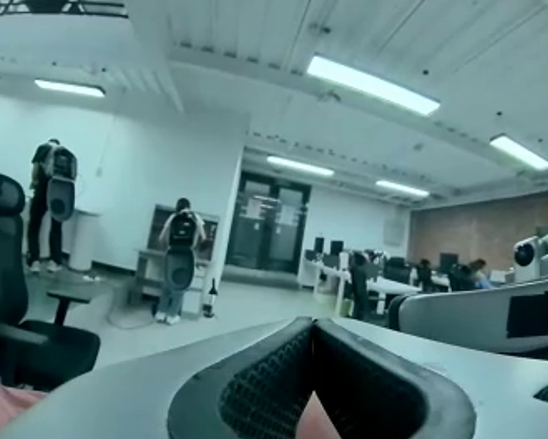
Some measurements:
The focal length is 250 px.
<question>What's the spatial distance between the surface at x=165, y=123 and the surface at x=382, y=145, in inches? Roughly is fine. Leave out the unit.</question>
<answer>125</answer>
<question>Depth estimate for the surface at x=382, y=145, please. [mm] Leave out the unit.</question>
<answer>3437</answer>
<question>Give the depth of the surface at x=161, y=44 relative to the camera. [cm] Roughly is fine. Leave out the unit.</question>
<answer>195</answer>
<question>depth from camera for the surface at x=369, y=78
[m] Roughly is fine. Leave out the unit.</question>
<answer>1.62</answer>
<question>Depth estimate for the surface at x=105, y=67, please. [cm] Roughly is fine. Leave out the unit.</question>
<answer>268</answer>
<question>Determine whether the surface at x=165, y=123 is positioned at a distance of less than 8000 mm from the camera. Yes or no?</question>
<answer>yes</answer>
